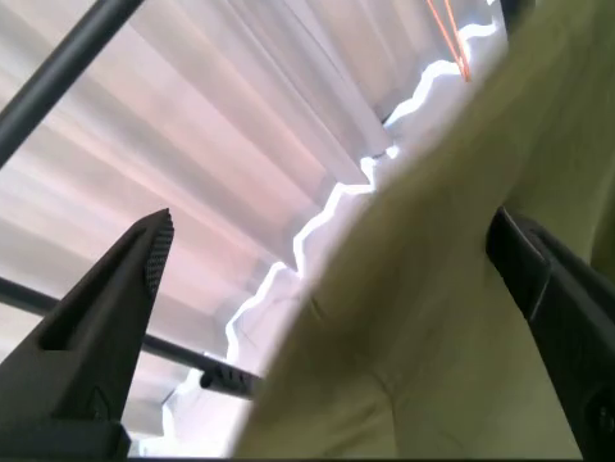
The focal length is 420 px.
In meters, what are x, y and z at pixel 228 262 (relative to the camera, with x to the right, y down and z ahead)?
(-0.275, 0.111, 1.456)

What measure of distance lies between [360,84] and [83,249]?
104.8cm

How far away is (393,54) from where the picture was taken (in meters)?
1.494

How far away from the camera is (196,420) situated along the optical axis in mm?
1464

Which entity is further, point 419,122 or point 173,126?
point 419,122

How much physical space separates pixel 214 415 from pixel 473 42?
1710mm

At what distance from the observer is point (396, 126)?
1.633m

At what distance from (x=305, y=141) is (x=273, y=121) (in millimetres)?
151

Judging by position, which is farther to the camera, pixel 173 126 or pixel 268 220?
pixel 268 220

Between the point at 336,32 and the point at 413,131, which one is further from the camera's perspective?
the point at 413,131

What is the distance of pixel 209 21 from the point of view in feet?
3.423

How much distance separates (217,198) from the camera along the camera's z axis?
128.8 cm

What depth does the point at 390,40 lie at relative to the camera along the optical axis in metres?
1.455

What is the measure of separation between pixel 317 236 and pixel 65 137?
90.1 cm

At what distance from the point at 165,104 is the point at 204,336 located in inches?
31.59

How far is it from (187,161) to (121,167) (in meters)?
0.189

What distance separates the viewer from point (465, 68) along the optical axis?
158.3cm

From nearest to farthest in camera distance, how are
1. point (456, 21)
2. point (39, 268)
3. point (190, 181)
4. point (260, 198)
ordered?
point (39, 268), point (190, 181), point (260, 198), point (456, 21)

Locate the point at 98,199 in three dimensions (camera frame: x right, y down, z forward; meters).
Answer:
(-0.551, -0.083, 1.077)

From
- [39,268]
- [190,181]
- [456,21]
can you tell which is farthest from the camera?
[456,21]

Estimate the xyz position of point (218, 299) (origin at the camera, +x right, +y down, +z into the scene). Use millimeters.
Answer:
(-323, 251, 1510)

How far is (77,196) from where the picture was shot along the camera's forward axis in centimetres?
104.2

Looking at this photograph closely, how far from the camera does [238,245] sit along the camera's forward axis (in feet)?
4.762
